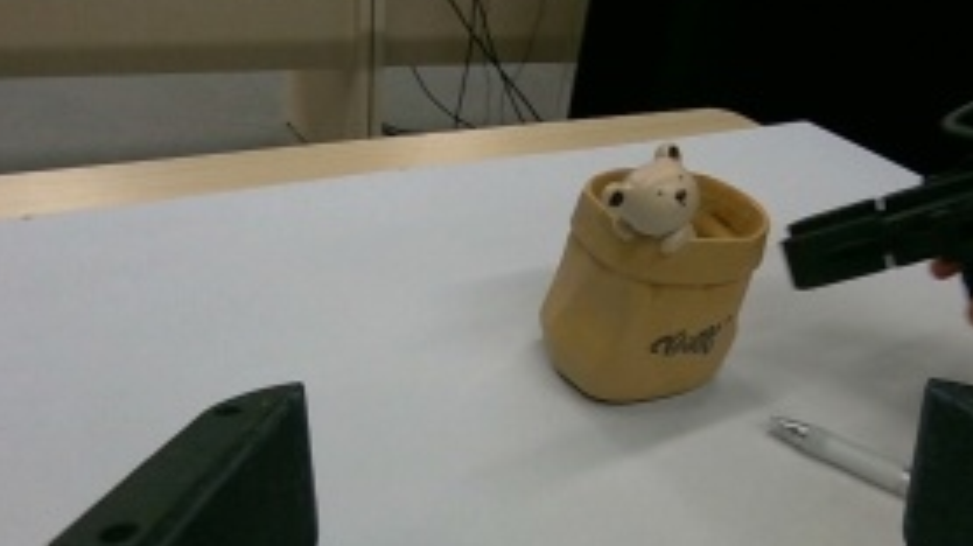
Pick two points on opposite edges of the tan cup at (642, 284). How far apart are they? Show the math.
Physical size ≈ 7.2 cm
Edge pixels: (566, 259), (735, 315)
Size in the image = √((735 - 566)² + (315 - 259)²) = 178 px
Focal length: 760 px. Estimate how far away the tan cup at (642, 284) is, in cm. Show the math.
Distance from the camera = focal length · physical size / size in the image = 760 · 7.2 / 178 = 30.7 cm
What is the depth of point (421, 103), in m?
2.272
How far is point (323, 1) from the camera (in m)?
1.556
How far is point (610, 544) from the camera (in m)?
0.258
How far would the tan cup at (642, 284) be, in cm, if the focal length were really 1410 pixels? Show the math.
Distance from the camera = focal length · physical size / size in the image = 1410 · 7.2 / 178 = 57.0 cm
